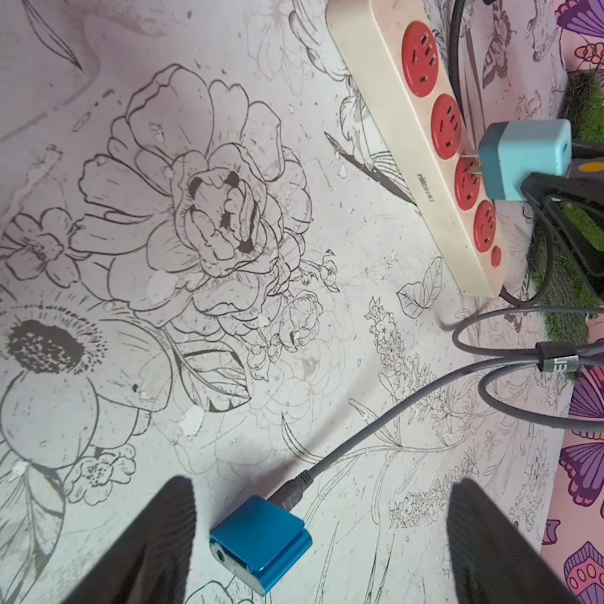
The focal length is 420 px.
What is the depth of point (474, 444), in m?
0.41
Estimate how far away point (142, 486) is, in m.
0.17
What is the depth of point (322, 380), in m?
0.24
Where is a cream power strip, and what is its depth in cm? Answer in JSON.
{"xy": [389, 46], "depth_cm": 21.3}
